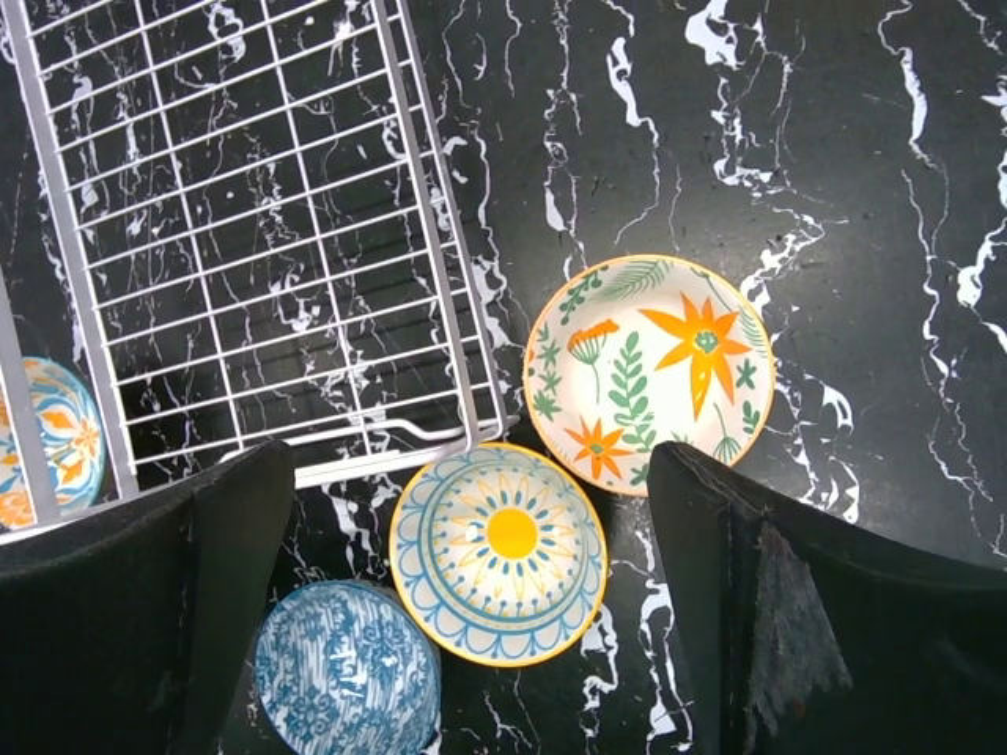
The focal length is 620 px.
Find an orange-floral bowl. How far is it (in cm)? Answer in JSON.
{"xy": [649, 371], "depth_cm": 35.2}
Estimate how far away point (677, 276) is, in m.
0.311
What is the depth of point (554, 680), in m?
0.387
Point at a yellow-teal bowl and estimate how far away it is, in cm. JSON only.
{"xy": [499, 551], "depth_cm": 38.0}
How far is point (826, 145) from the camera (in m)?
0.333
